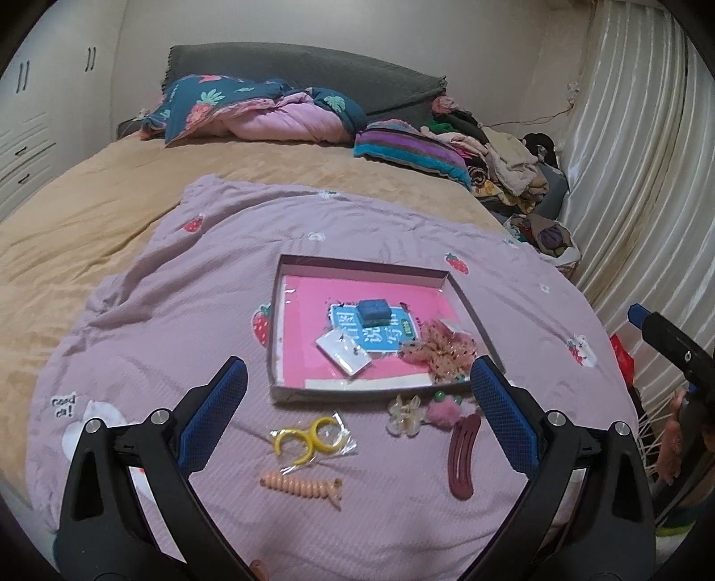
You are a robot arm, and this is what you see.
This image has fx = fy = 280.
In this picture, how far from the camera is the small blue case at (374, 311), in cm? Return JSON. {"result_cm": 37.8}
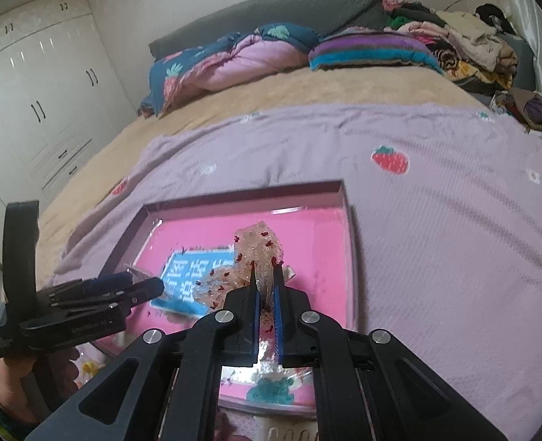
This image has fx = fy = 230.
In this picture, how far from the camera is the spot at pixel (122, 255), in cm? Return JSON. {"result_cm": 28.4}
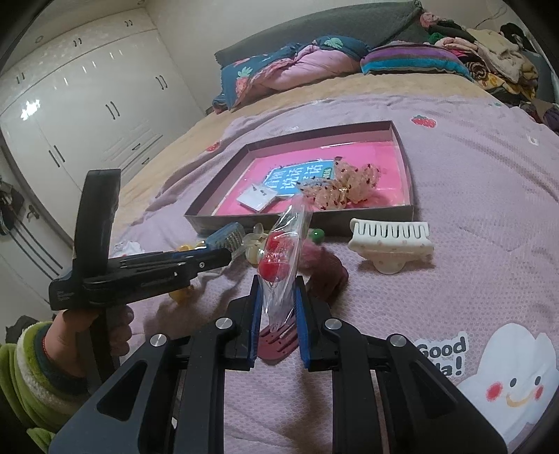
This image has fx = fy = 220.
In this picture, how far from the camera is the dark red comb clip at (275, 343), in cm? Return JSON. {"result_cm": 15.8}
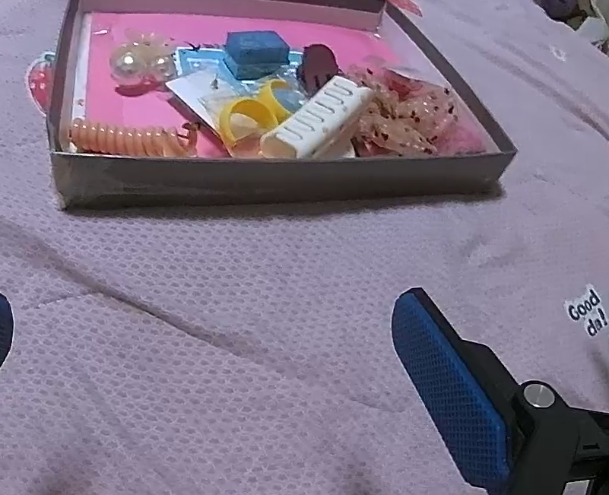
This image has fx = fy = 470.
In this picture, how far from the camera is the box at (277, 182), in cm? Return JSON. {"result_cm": 24.6}
